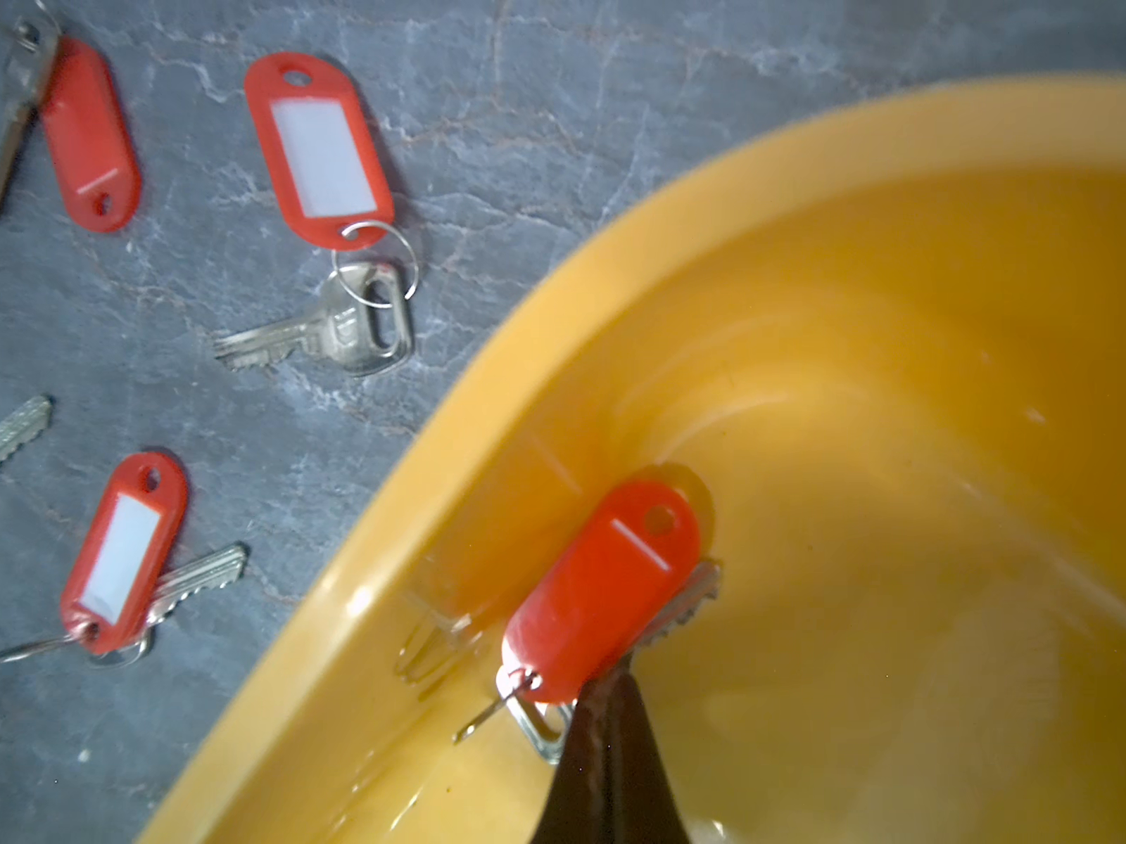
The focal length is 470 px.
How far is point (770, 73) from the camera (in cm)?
9.9
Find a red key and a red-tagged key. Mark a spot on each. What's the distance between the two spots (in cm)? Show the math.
Red key: at (108, 593), depth ~ 11.9 cm
Red-tagged key: at (314, 136), depth ~ 10.5 cm
Offset across the image ~ 11.7 cm
Depth offset = 11.9 - 10.5 = 1.4 cm
Straight-line distance = sqrt(offset across the image**2 + depth offset**2) = sqrt(11.7**2 + 1.4**2) = 11.8 cm
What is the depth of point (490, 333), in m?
0.11
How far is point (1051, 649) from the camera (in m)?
0.09
